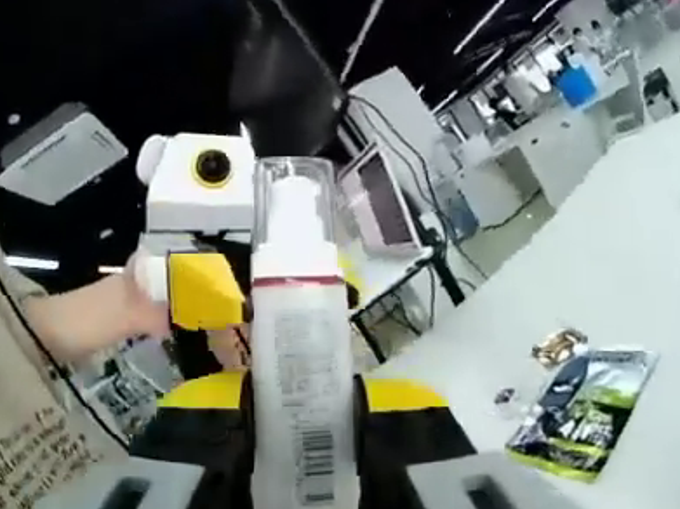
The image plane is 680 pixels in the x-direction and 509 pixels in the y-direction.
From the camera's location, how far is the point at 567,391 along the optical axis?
1.013 ft

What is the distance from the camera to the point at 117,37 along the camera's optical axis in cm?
172.1

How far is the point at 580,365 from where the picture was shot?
0.329 m

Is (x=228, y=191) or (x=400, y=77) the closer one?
(x=228, y=191)

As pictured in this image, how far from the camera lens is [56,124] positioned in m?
1.839

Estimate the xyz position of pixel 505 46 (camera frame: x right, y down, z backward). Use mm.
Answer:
(2712, -3171, -4674)

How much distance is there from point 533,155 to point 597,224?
8.103 ft

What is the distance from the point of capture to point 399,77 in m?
4.411

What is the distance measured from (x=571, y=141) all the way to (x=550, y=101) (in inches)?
56.00

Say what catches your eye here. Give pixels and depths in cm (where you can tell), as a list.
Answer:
- clear cap (296, 188)
- white table (658, 490)
- small gold packet (559, 348): 38.5 cm

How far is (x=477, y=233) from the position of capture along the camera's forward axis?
382.9 centimetres

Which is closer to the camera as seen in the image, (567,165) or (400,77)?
(567,165)

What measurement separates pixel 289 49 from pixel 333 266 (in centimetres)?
60.1

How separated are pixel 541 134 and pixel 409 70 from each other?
3.026 metres

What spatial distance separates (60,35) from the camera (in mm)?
1391

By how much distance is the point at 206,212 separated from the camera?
0.210 metres

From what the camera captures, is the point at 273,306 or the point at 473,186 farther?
the point at 473,186

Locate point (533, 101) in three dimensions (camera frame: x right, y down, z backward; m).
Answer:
(2.239, -1.645, -3.477)
